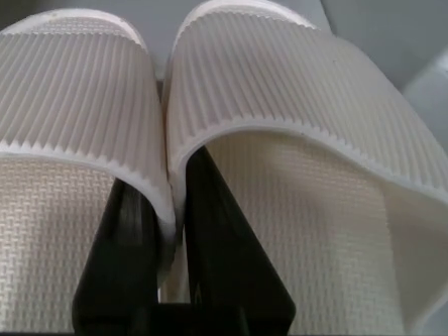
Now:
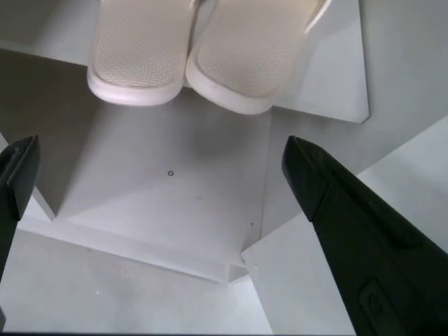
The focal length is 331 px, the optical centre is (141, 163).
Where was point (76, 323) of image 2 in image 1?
out of view
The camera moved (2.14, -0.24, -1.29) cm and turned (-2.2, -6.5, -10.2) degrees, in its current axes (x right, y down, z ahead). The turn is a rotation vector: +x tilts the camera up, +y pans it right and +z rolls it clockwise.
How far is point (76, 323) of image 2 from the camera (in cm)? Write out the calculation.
Same point in image 1: out of view, so can't triangulate
Estimated depth ≈ 55.5 cm
